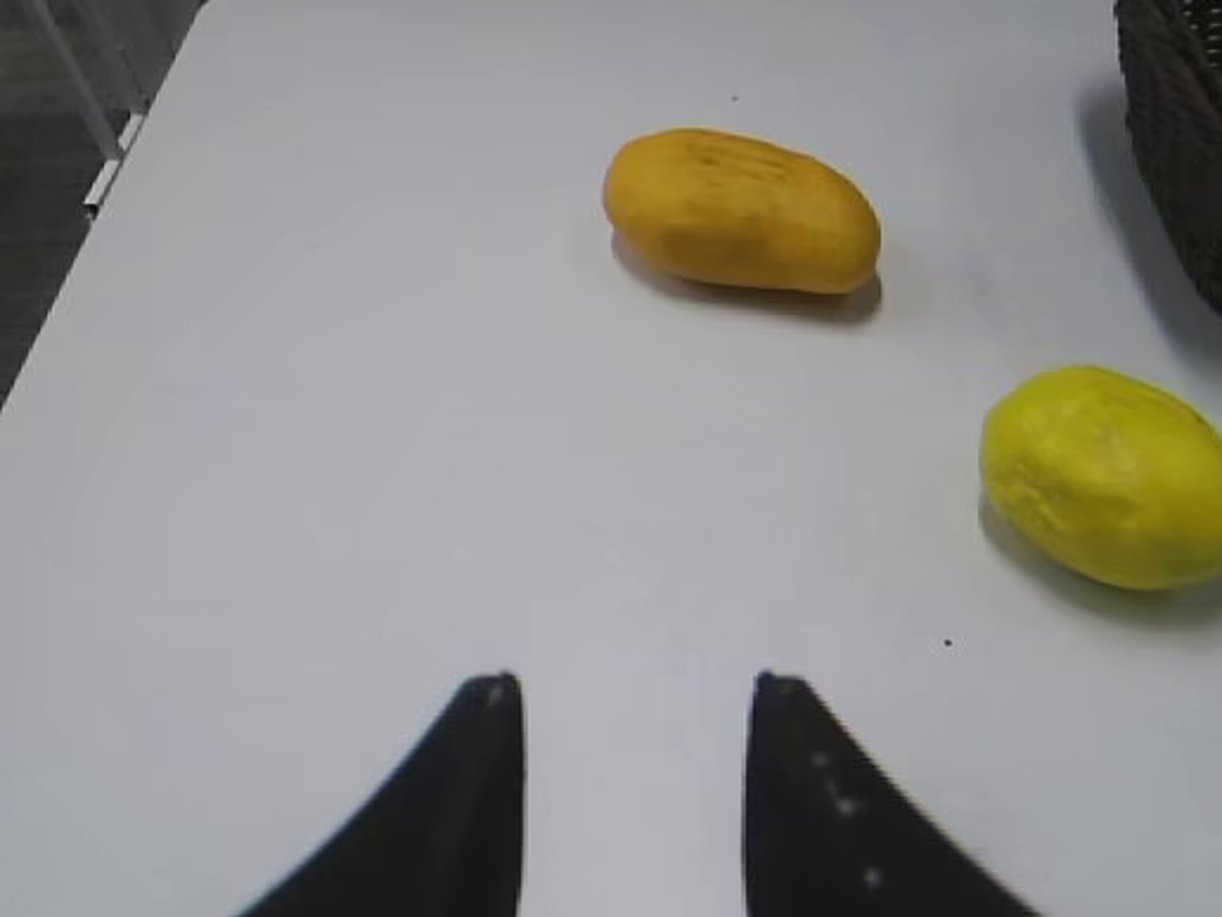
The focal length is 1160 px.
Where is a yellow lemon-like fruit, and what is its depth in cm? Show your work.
Position in the image: (1116, 479)
Edges: (1074, 572), (1164, 392)
Size in the image = √((1164 − 1074)² + (572 − 392)²) = 201 px
Actual size ≈ 5.9 cm
Depth = focal length × actual size / size in the image = 1160 × 5.9 / 201 = 34.0 cm
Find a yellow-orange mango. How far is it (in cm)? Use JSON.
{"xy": [742, 212], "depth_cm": 42.3}
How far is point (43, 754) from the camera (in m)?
0.357
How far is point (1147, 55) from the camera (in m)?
0.408
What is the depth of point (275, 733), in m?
0.354
